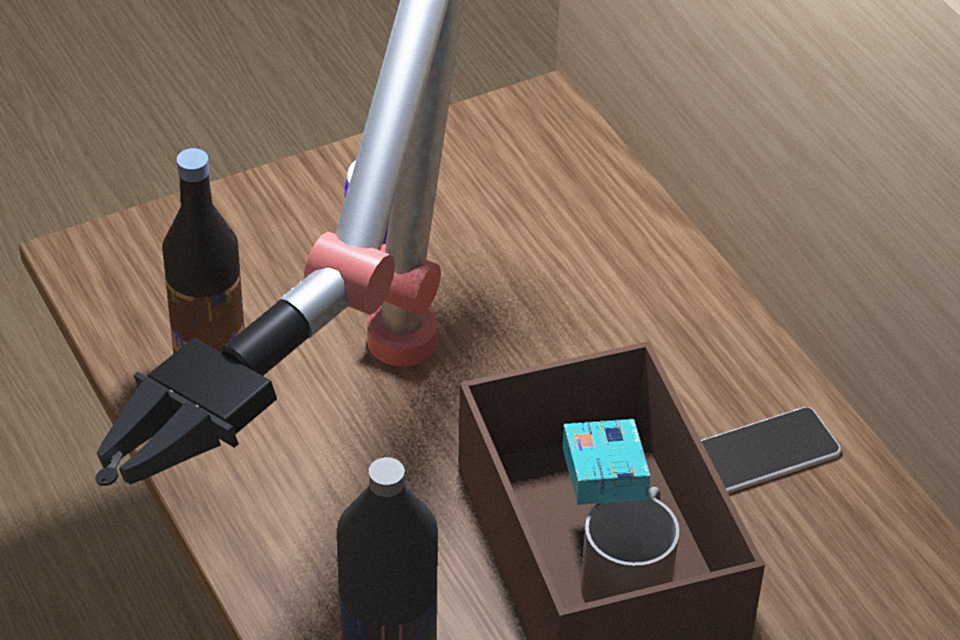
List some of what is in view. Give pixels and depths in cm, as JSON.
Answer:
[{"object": "phone", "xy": [771, 448], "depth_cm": 236.5}, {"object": "mug", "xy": [630, 543], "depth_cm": 225.5}]

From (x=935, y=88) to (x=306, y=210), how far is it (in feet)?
2.673

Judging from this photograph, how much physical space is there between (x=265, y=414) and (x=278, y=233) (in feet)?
0.905

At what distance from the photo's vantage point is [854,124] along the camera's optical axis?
2.230 meters

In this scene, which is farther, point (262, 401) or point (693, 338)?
point (693, 338)

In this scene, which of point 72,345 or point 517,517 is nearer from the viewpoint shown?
point 517,517

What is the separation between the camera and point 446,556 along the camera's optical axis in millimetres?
2266

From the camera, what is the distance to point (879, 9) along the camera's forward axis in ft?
6.969

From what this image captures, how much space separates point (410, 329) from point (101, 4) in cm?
164.2

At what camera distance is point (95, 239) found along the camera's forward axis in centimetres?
257.5

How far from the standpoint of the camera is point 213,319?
7.631 ft

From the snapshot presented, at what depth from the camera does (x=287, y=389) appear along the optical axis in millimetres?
2420

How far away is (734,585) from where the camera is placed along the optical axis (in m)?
2.121

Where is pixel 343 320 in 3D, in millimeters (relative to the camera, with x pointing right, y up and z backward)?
(-148, -1, -2493)

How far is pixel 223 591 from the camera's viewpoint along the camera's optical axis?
2.230 m

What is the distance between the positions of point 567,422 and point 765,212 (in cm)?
32.3

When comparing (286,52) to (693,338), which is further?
(286,52)

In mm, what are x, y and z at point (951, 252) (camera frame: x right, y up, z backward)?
(441, 63, -2148)
